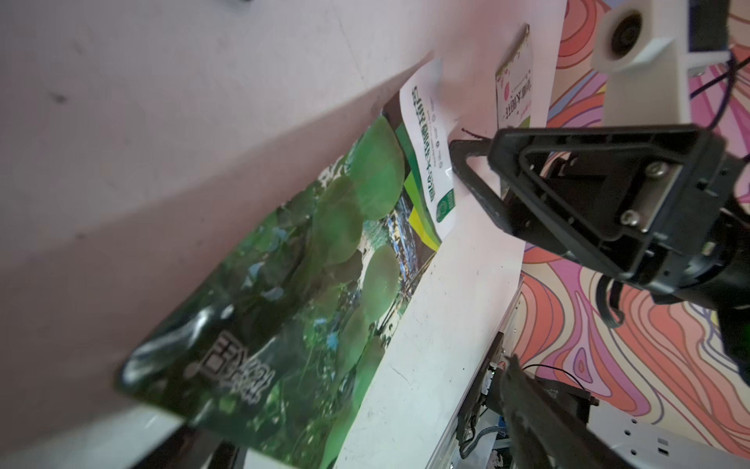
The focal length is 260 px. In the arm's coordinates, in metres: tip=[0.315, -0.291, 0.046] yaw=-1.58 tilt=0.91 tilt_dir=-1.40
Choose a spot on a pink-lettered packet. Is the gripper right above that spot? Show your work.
Pink-lettered packet: at (516, 93)
Going straight down, the gripper lands at: (318, 338)
Error right in the image: about 0.275 m
Error up in the image: about 0.119 m
Image right, in the arm's axes = (cos(yaw), sin(yaw)) = (cos(-1.58), sin(-1.58)) = (-0.009, -1.000)
Image up, in the arm's axes = (-sin(yaw), cos(yaw)) = (1.000, -0.009)
Move = error right * image right + error up * image up = 0.275 * (-0.009, -1.000) + 0.119 * (1.000, -0.009) = (0.117, -0.276) m
New position = tip + move = (0.315, -0.291) + (0.117, -0.276) = (0.432, -0.567) m
Distance to move = sqrt(0.117^2 + (-0.276)^2) = 0.300 m
Lined up (within 0.02 m)? 0.300 >= 0.02, so no
